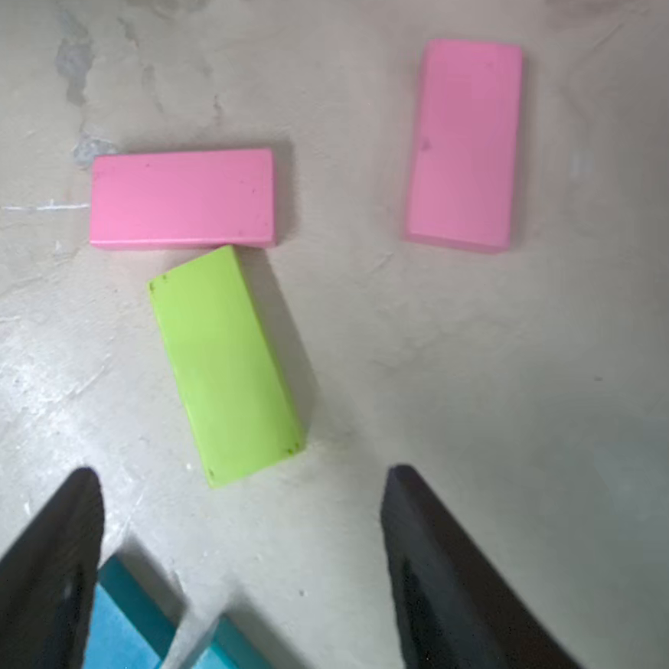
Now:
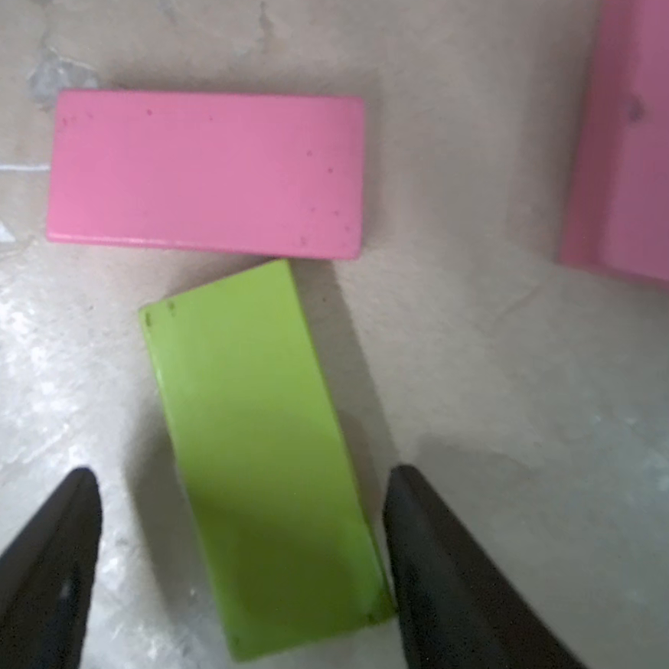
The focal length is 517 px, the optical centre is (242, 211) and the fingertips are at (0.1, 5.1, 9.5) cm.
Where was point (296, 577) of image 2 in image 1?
[245, 434]
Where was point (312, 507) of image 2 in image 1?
[254, 395]
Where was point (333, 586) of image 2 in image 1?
[267, 437]
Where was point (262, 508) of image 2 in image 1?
[223, 395]
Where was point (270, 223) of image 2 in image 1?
[221, 225]
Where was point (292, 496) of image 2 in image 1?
[240, 386]
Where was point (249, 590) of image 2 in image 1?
[217, 443]
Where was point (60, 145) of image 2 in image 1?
[96, 189]
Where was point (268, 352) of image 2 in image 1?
[222, 304]
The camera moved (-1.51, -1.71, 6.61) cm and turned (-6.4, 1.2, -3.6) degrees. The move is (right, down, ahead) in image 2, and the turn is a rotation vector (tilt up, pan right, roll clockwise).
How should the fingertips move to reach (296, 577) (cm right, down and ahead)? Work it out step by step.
Match in image 1: (245, 434)
Lens distortion: small
With the camera's turn undone = (245, 434) rotated by (6.4, -1.2, 3.6) degrees = (223, 368)
Disparity in y = 368 - 577 = -209 px
Pixels from centre = 368 - 211 = 157 px
Depth = (focal length * move down - pixels from centre * move ahead) / disparity = (517 * (-1.71) - 157 * 6.61) / (-209) = (-884.07 - 1037.77) / (-209) = -1921.84 / (-209) = 9.2 cm
Right of the camera ≈ 1.0 cm
Down from the camera ≈ 6.1 cm
From the fingertips = (right, down, depth) - fingertips = (1.0, 6.1, 9.2) - (0.1, 5.1, 9.5) = (0.9, 1.0, -0.3) cm
Would the fingertips close on that exact spot? yes
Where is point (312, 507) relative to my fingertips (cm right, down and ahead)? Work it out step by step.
Match in image 1: (254, 395)
Lens distortion: small
With the camera's turn undone = (254, 395) rotated by (6.4, -1.2, 3.6) degrees = (234, 332)
Disparity in y = 332 - 507 = -175 px
Pixels from centre = 332 - 211 = 121 px
Depth = (focal length * move down - pixels from centre * move ahead) / disparity = (517 * (-1.71) - 121 * 6.61) / (-175) = (-884.07 - 799.81) / (-175) = -1683.88 / (-175) = 9.6 cm
Right of the camera ≈ 1.3 cm
Down from the camera ≈ 5.1 cm
From the fingertips = (right, down, depth) - fingertips = (1.3, 5.1, 9.6) - (0.1, 5.1, 9.5) = (1.2, 0.0, 0.1) cm
Would the fingertips close on that exact spot? yes
